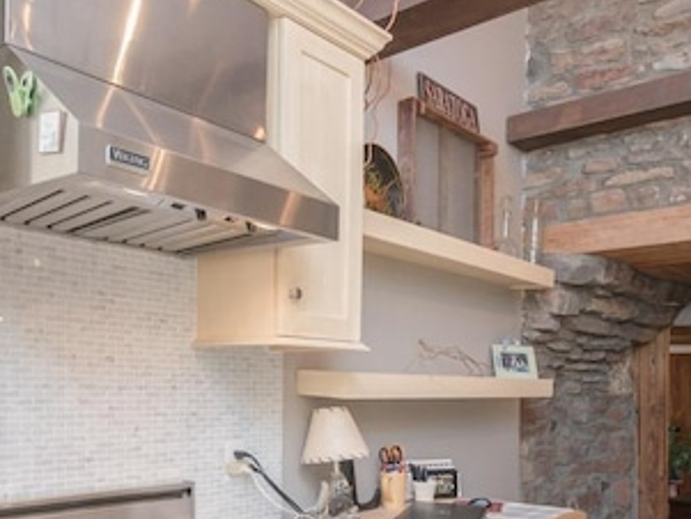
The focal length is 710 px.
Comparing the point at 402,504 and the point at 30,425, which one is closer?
the point at 30,425

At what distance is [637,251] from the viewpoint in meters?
3.27

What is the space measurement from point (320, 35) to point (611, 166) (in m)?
1.92

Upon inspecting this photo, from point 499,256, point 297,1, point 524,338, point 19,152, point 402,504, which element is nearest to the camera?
point 19,152

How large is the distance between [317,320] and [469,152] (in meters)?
1.69

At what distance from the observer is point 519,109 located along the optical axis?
3650 millimetres

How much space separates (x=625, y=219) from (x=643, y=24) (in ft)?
2.93

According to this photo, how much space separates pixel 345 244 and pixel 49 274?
752 millimetres

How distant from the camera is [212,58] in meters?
1.69

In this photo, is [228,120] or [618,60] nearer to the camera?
[228,120]

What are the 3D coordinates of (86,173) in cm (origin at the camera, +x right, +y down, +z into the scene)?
(-41, -13, 118)

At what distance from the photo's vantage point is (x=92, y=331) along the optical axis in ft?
5.79

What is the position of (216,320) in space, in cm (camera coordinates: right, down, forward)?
(-35, 17, 194)

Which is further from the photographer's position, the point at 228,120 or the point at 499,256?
the point at 499,256

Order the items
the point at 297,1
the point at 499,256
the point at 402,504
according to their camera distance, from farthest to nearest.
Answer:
the point at 499,256 → the point at 402,504 → the point at 297,1

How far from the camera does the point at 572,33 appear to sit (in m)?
3.58

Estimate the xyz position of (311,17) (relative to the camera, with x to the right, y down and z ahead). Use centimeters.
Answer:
(-8, -62, 193)

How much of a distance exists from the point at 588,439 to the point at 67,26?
338cm

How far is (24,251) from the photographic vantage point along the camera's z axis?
1656 mm

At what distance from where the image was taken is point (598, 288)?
351 centimetres

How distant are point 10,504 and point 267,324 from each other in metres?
0.71

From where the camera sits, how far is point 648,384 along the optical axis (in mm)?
4237

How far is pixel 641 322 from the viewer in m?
4.04
